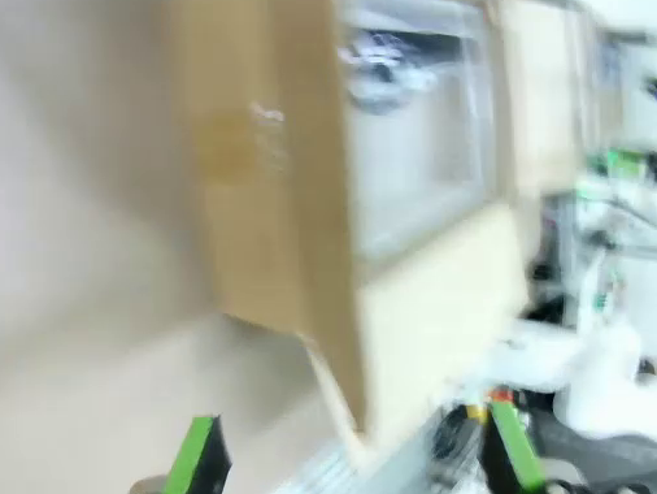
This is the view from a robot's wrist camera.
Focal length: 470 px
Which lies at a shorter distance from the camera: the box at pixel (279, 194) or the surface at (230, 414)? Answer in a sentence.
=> That's the box at pixel (279, 194).
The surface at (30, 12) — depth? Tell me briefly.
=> Close to 23.1 centimeters.
